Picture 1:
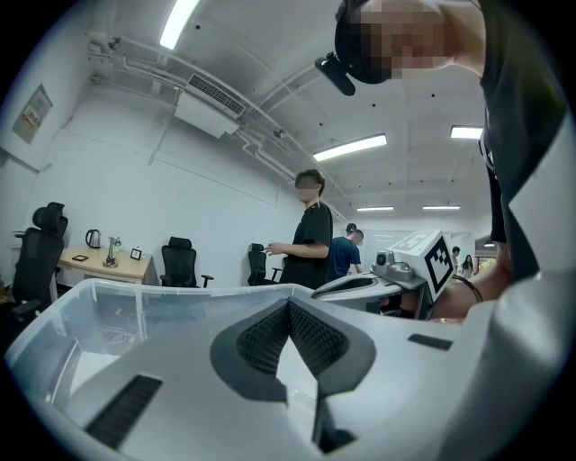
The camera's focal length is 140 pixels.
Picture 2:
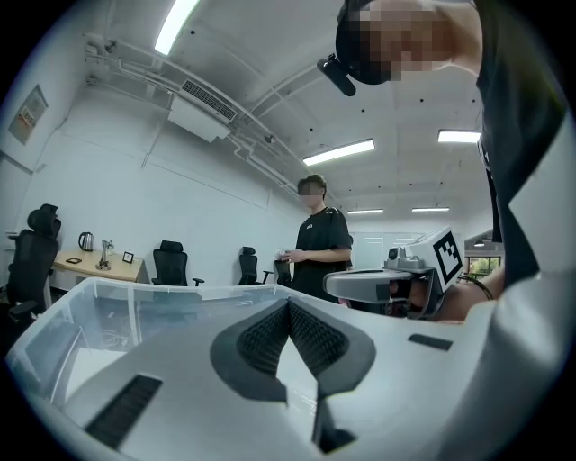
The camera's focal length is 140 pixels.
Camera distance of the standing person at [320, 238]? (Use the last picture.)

The camera depth at the standing person at [320, 238] is 2.8 ft.

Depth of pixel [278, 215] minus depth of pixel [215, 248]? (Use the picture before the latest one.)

The camera's distance to pixel [278, 215] is greater than its distance to pixel [215, 248] by 3.9 ft.

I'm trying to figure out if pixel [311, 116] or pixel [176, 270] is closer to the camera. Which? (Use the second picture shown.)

Between pixel [311, 116] and pixel [176, 270], the lens is nearest to pixel [176, 270].

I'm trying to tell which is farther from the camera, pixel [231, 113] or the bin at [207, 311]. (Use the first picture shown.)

Between the bin at [207, 311] and pixel [231, 113], the one that lies farther from the camera is pixel [231, 113].

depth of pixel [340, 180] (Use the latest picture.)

In camera coordinates, pixel [340, 180] has a depth of 14.0 ft.

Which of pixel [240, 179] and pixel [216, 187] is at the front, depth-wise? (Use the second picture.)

The nearer to the camera, of pixel [240, 179] and pixel [216, 187], is pixel [216, 187].

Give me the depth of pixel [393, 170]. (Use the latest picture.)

Pixel [393, 170] has a depth from the camera of 10.4 ft.

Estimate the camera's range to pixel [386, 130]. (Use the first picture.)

The distance from the camera to pixel [386, 130] comes out to 6.7 ft.

